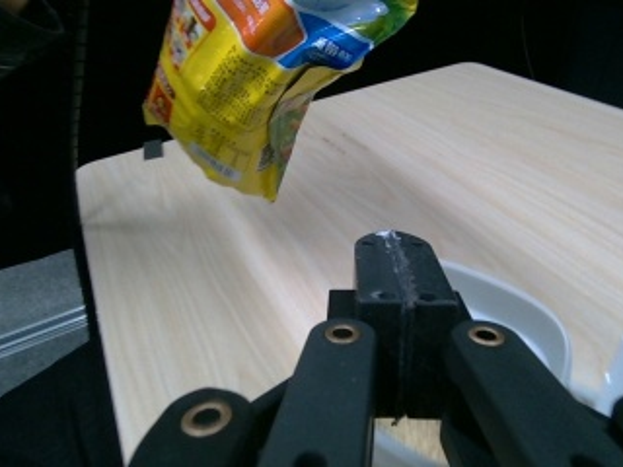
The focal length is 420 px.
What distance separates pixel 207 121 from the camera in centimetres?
23.0

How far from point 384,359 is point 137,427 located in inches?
8.37

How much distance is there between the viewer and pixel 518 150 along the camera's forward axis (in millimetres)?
431

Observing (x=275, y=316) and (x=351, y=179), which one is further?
(x=351, y=179)

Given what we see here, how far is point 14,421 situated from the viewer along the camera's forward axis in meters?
0.340

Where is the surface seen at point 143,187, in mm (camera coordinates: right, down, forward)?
(-172, -47, 450)

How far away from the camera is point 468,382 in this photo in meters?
0.062

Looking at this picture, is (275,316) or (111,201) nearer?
(275,316)

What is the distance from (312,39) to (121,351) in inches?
8.92

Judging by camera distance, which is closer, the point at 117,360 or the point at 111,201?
the point at 117,360

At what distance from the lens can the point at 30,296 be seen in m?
1.364

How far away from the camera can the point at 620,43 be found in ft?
4.060

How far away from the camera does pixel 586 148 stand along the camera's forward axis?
0.422 meters

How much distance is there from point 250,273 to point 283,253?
3.1 cm

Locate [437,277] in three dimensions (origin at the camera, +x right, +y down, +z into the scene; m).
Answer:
(0.026, 0.009, 0.087)

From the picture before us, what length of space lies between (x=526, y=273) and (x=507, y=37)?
51.73 inches

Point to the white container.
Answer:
(509, 322)

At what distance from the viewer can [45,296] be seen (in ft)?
4.451
